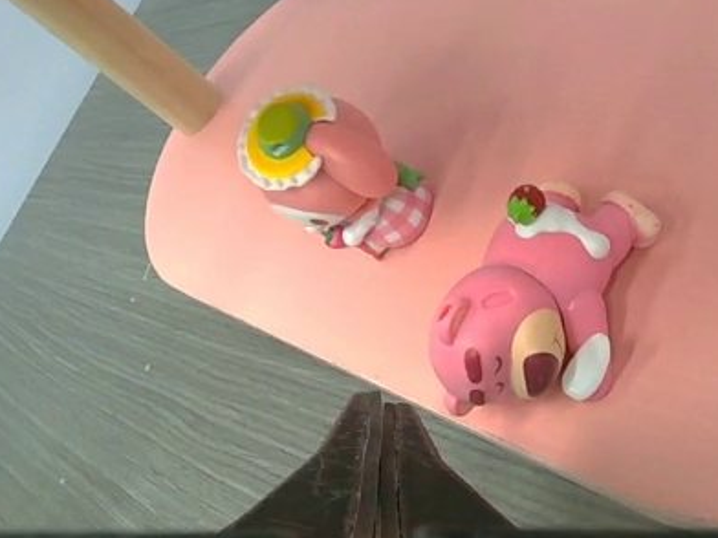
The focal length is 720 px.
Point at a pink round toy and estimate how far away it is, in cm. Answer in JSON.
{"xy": [522, 326], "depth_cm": 16.1}
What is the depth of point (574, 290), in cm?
16.8
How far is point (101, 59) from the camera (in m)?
0.33
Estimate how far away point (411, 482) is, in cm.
9.8
